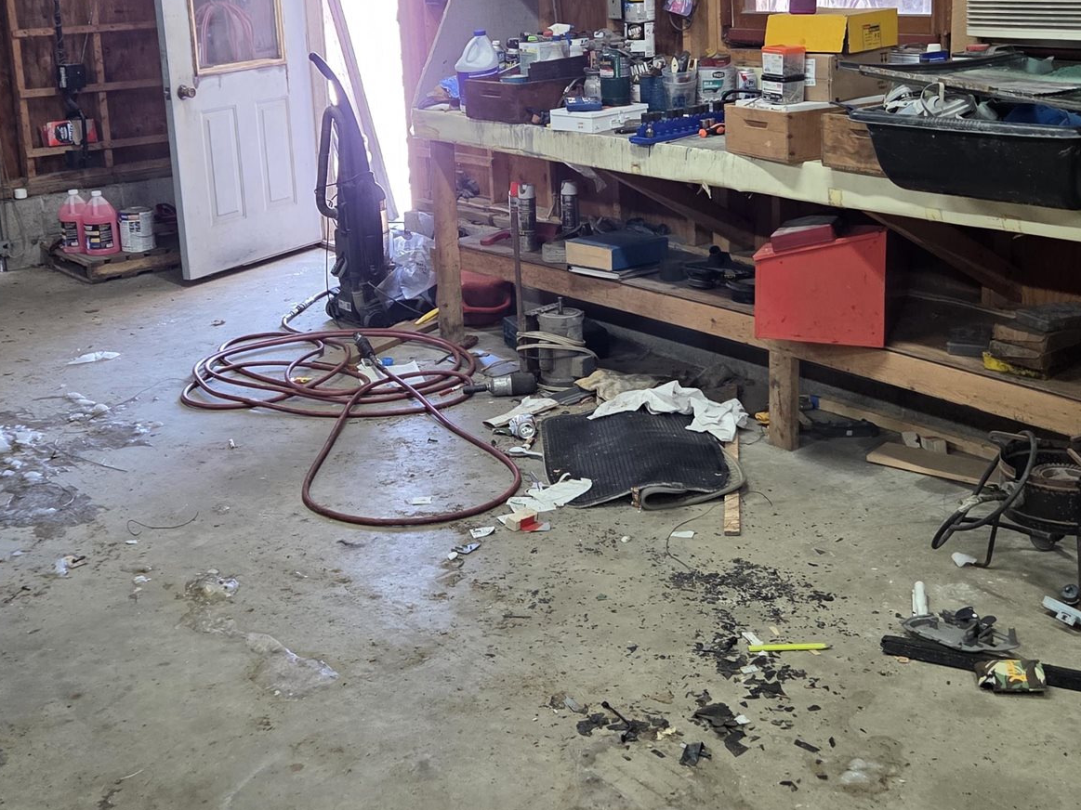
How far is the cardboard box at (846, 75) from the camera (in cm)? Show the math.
Edges: (806, 82), (887, 81)
Physical span ≈ 23.0 cm
Apparent span = √((887 - 806)² + (82 - 81)²) = 81 px
Focal length ≈ 1420 px
Depth = focal length × physical span / apparent span = 1420 × 23.0 / 81 = 403.2 cm
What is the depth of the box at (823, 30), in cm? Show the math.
Edges: (764, 35), (898, 29)
Physical span ≈ 38.6 cm
Apparent span = √((898 - 764)² + (35 - 29)²) = 134 px
Depth = focal length × physical span / apparent span = 1420 × 38.6 / 134 = 409.0 cm
